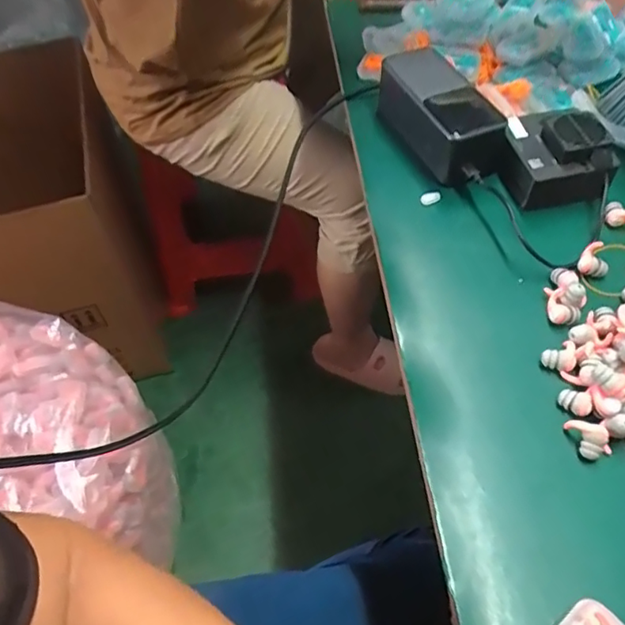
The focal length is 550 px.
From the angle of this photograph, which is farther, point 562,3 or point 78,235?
point 78,235

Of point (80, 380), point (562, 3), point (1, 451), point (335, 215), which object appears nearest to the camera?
point (562, 3)

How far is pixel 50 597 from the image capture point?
0.262m

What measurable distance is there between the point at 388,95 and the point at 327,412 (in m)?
0.737

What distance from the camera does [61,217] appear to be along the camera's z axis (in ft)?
2.615

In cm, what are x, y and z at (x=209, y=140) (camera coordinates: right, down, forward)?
(-14.2, -23.7, 75.3)

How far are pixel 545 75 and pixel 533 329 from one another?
28.1cm

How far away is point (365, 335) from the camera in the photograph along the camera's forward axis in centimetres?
105.8

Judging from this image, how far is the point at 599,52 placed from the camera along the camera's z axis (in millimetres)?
513

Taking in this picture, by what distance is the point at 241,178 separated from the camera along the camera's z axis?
796mm

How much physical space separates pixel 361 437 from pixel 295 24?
29.06 inches

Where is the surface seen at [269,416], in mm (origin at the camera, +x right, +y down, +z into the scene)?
(-86, 208, 1093)

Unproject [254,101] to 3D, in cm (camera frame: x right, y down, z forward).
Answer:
(-7.7, -28.0, 72.8)

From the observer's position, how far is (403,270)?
0.402 m

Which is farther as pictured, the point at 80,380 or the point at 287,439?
the point at 287,439

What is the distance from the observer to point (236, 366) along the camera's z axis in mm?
1100

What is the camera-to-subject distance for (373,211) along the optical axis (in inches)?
17.08

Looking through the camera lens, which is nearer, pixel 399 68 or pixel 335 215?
pixel 399 68

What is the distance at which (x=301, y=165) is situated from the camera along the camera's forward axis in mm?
785

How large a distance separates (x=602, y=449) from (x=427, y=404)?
0.100m

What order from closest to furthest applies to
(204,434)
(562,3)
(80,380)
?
(562,3) < (80,380) < (204,434)

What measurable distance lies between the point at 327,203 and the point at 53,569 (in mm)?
633
